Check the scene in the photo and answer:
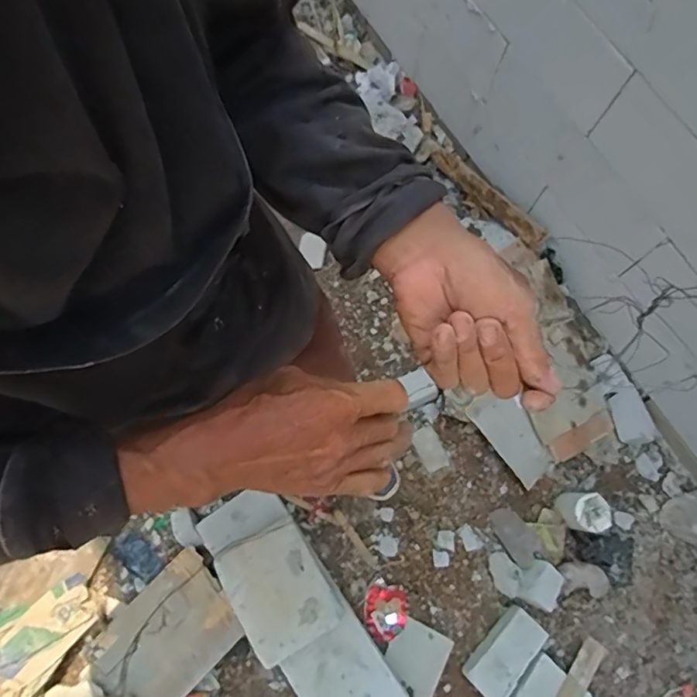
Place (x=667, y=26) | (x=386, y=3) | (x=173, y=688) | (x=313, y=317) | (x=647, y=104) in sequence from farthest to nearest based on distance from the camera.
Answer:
(x=386, y=3) > (x=173, y=688) > (x=647, y=104) > (x=667, y=26) > (x=313, y=317)

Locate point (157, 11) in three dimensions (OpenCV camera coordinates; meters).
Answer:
(-0.069, -0.121, 0.194)

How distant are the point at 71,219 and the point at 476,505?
127.3 centimetres

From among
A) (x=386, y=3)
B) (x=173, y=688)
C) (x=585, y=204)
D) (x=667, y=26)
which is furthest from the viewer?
(x=386, y=3)

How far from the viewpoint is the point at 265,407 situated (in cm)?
37.7

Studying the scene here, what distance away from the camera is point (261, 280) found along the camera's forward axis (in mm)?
579

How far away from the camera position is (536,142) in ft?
4.30

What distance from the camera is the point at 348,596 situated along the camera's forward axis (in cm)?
126.3

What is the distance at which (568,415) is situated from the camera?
1.38 m

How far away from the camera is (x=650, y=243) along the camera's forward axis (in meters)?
1.17

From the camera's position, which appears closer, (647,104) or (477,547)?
(647,104)

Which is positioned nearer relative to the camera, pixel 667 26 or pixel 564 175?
pixel 667 26

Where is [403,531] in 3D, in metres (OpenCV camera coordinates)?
(0.135, 0.448, 1.316)

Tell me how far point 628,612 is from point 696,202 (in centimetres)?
95.0

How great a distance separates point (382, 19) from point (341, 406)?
5.187 feet

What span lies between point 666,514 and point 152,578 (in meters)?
1.29

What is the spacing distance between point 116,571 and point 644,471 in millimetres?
1353

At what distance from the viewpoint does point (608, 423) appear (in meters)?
1.42

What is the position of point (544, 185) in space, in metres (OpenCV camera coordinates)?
(0.495, -0.411, 1.358)

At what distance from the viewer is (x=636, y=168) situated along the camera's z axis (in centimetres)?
110.7

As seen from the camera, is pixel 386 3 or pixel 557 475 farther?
pixel 386 3

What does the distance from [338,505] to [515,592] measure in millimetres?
460

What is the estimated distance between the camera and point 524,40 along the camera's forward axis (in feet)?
3.91
